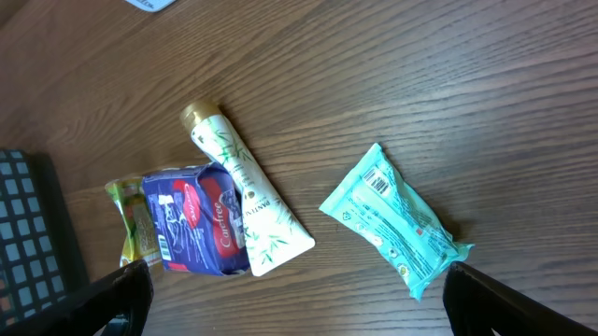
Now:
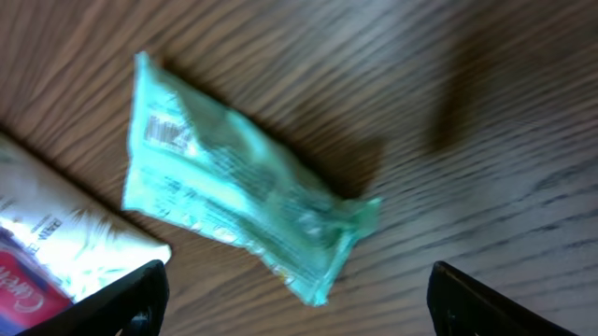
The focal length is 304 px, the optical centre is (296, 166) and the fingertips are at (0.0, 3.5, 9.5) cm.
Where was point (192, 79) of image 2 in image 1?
[391, 160]
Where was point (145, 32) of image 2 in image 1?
[374, 132]
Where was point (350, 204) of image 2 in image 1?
[457, 243]
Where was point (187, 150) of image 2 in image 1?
[385, 193]
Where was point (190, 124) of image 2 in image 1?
[394, 183]
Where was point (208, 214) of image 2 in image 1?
[378, 226]
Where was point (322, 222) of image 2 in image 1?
[447, 245]
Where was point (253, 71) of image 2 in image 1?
[423, 169]
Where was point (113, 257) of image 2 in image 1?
[286, 233]
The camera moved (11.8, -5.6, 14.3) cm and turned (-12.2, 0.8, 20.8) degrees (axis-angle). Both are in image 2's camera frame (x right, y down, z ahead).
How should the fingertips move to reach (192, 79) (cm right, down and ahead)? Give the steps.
Match in image 1: (391, 160)
Lens distortion: small
Corrected for the turn = (391, 160) rotated by (12.2, -0.8, -20.8) degrees = (370, 61)
Disparity in x = 370 − 192 = 178 px
Pixels from centre = 370 − 296 = 74 px
Depth = (focal length × move right − pixels from centre × move ahead) / disparity = (304 × 11.8 − 74 × 14.3) / 178 = (3587.2 − 1058.2) / 178 = 2529 / 178 = 14.2 cm
Right of the camera = (x − centre x) × depth / focal length = (192 − 296) × 14.2 / 304 = -4.9 cm
Down from the camera = (y − centre y) × depth / focal length = (79 − 166) × 14.2 / 304 = -4.1 cm
Offset = (right, down, depth) − fingertips = (-4.9, -4.1, 14.2) − (0.0, 3.5, 9.5) = (-4.9, -7.6, 4.7) cm
Would closing now pinch that exact spot? no
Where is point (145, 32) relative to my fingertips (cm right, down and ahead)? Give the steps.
Match in image 1: (374, 132)
Lens distortion: small
Corrected for the turn = (374, 132) rotated by (12.2, -0.8, -20.8) degrees = (344, 39)
Disparity in x = 344 − 145 = 199 px
Pixels from centre = 344 − 296 = 48 px
Depth = (focal length × move right − pixels from centre × move ahead) / disparity = (304 × 11.8 − 48 × 14.3) / 199 = (3587.2 − 686.4) / 199 = 2900.8 / 199 = 14.6 cm
Right of the camera = (x − centre x) × depth / focal length = (145 − 296) × 14.6 / 304 = -7.3 cm
Down from the camera = (y − centre y) × depth / focal length = (32 − 166) × 14.6 / 304 = -6.4 cm
Offset = (right, down, depth) − fingertips = (-7.3, -6.4, 14.6) − (0.0, 3.5, 9.5) = (-7.3, -9.9, 5.1) cm
Would closing now pinch that exact spot? no
